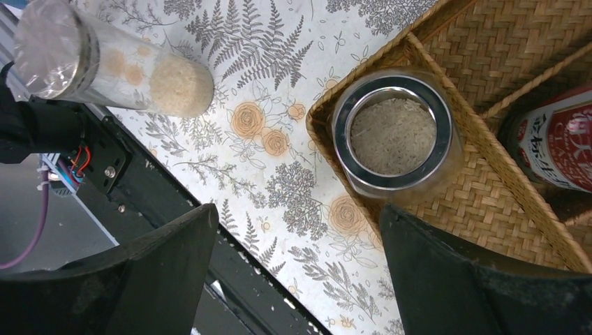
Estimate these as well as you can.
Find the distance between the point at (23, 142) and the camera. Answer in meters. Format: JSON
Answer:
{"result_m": 0.327}
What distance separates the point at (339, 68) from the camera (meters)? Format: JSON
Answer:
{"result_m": 0.292}
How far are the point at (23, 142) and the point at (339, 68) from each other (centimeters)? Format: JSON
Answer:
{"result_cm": 35.0}
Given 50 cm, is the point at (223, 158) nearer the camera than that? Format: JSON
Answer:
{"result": true}
